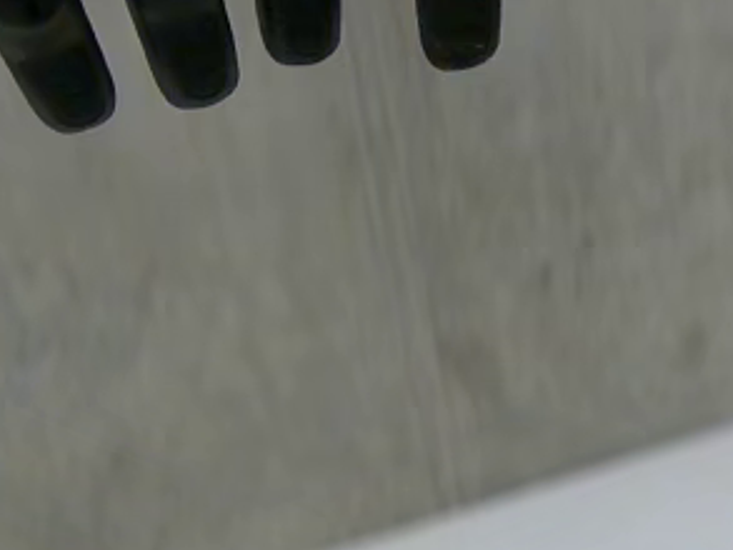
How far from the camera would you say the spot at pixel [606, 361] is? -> ~71 cm
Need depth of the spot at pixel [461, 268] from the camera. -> ~67 cm
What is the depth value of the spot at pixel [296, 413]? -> ~65 cm
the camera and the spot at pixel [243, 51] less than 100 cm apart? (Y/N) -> Y
